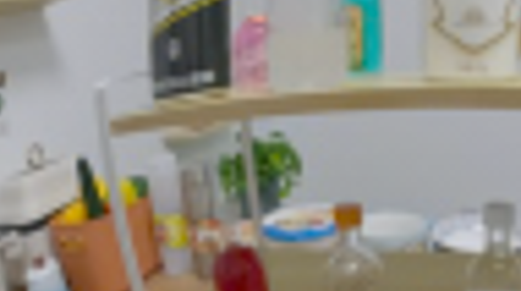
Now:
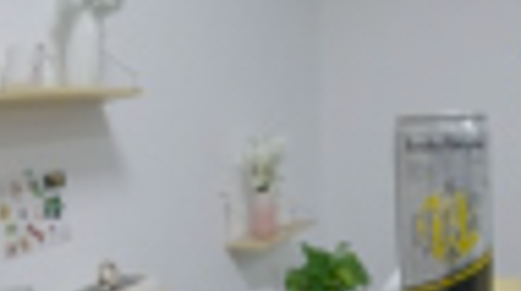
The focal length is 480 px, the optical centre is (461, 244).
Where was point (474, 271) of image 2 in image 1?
[192, 10]
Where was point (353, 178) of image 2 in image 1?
hidden
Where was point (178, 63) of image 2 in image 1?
out of view
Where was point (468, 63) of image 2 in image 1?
out of view
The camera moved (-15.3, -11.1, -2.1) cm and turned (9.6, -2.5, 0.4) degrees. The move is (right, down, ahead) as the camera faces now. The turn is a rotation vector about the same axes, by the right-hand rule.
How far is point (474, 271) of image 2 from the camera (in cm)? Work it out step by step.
In image 1: (192, 10)
Lens distortion: too large to triangulate
Estimated depth ~ 26.8 cm
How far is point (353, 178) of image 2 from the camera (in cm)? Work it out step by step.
In image 1: hidden, so can't triangulate
Estimated depth ~ 212.5 cm
